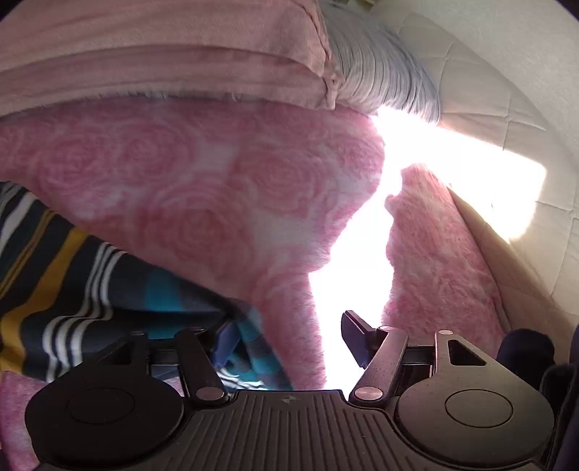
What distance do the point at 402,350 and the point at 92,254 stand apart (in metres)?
0.23

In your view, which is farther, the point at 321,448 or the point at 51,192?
the point at 51,192

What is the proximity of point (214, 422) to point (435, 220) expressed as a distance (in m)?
0.42

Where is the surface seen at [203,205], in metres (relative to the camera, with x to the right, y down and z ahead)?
(-0.079, -0.050, 0.270)

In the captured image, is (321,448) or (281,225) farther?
(281,225)

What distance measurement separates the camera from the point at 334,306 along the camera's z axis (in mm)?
253

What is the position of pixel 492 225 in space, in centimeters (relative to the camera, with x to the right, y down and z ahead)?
(36.8, -5.0, 36.7)

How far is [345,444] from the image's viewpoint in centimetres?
4.2

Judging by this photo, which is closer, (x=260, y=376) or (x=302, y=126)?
(x=260, y=376)

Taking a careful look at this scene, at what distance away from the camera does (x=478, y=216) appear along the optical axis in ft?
1.27

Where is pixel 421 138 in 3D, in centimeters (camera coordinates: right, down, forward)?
(30.3, -24.8, 49.3)

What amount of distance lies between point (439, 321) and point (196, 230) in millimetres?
290

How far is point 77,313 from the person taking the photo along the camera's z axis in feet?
0.56

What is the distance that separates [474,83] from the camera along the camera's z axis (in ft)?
1.23

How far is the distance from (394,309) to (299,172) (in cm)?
19.9

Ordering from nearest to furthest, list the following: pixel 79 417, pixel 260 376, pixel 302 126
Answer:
pixel 79 417 < pixel 260 376 < pixel 302 126

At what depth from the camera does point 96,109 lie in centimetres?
29.1

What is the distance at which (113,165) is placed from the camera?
0.26m

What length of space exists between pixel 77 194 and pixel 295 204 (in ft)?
0.81

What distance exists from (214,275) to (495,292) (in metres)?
0.41

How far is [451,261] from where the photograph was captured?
0.34 m

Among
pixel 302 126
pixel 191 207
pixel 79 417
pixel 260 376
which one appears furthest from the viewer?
pixel 302 126

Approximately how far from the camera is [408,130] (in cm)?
48.9
